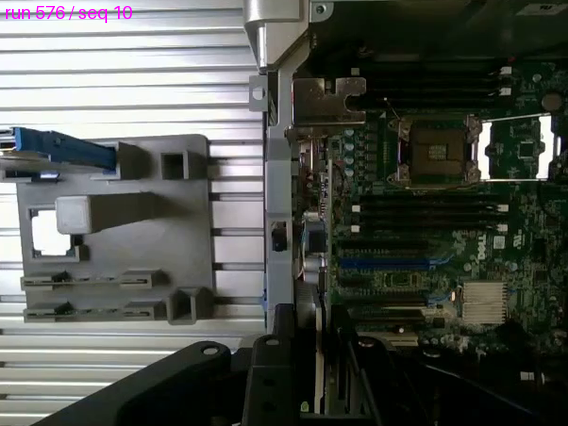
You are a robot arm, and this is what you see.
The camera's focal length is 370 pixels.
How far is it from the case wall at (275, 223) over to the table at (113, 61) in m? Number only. 0.305
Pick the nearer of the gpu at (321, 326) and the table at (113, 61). gpu
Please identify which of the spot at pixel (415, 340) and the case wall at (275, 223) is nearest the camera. case wall at (275, 223)
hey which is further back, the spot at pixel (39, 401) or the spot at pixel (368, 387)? spot at pixel (39, 401)
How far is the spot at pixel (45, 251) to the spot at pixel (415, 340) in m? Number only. 0.411
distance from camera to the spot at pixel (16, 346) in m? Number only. 0.436
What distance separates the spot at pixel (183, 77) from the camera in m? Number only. 0.410
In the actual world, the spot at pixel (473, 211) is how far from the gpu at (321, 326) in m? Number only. 0.309
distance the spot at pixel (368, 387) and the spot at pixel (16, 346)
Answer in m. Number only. 0.502
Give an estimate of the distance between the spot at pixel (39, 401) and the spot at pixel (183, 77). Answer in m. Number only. 0.422
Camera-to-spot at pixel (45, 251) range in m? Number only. 0.404
